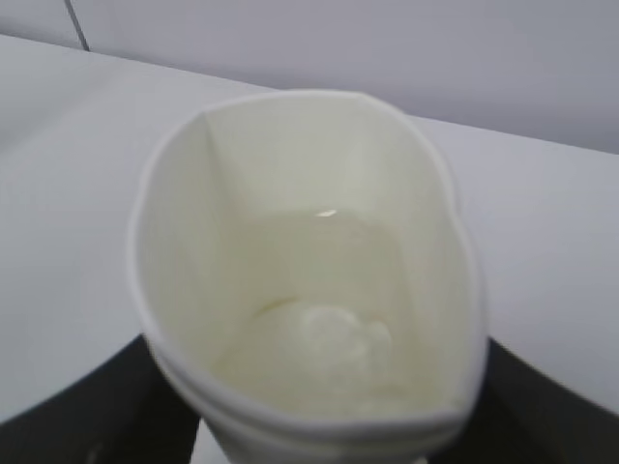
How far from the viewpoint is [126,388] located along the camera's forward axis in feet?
0.249

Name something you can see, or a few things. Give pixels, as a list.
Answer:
- cup (310, 281)

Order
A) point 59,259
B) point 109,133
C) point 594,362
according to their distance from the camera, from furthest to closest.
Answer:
point 109,133 → point 59,259 → point 594,362

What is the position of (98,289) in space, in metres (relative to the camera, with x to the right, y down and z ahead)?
(-0.096, 0.034, 0.216)

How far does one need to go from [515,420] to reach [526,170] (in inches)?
7.78

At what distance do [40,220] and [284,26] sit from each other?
181 millimetres

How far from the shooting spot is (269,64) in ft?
1.064

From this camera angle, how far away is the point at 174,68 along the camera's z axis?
371 millimetres

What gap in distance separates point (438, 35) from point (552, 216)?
0.369ft

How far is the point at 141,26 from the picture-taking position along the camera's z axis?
356mm

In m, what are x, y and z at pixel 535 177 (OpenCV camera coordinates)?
(0.112, -0.019, 0.238)

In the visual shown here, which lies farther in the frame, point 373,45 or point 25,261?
point 373,45

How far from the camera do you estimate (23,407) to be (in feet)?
0.583

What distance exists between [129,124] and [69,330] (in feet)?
0.515

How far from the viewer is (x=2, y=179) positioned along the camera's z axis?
284 millimetres

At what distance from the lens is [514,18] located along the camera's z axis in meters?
0.234

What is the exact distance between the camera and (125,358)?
84mm

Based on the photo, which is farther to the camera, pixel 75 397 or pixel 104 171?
pixel 104 171
